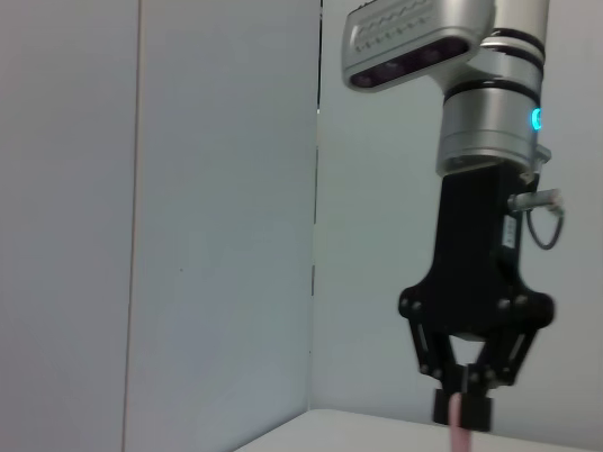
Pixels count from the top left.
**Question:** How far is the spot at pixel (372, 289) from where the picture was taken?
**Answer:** About 95.8 centimeters from the camera.

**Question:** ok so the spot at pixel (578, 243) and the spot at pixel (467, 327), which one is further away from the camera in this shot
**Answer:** It's the spot at pixel (578, 243).

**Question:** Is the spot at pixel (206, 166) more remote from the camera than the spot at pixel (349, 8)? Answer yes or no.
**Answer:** no

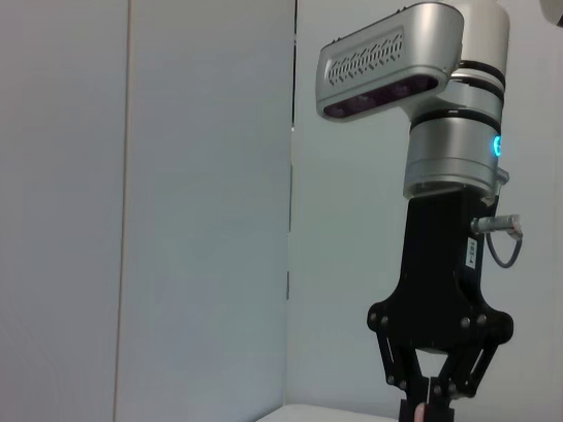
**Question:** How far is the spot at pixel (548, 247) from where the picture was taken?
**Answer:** About 86.0 centimeters from the camera.

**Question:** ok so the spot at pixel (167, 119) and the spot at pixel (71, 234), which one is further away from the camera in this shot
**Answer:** It's the spot at pixel (167, 119).

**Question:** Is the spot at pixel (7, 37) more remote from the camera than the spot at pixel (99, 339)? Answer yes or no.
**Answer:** no

